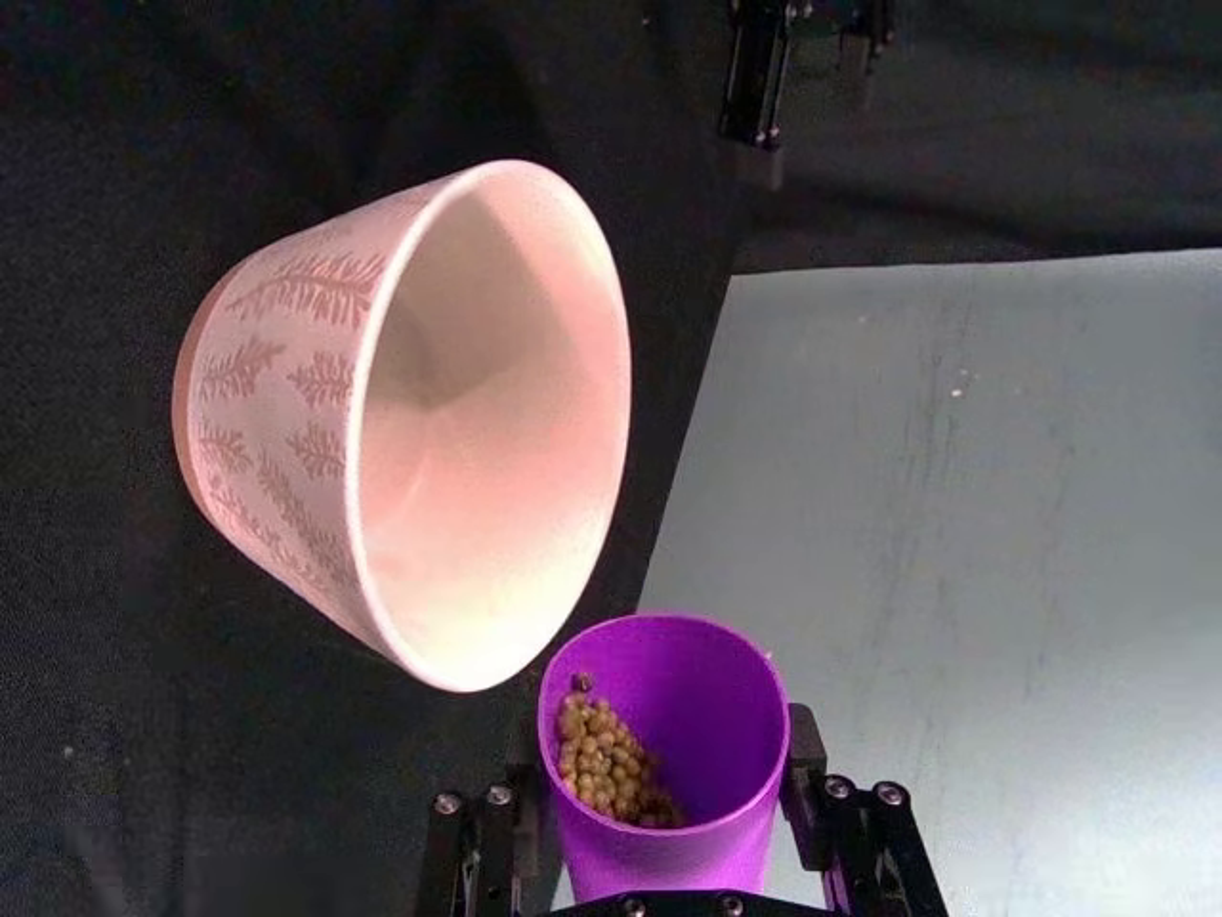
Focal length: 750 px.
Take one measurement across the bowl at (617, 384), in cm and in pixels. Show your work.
Real span ≈ 13.2 cm
Edge pixels: (218, 530), (631, 365)
Span in the image = sqrt((631 - 218)^2 + (530 - 365)^2) = 445 px
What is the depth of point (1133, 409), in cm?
73.5
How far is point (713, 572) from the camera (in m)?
0.802
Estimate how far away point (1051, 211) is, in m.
0.749
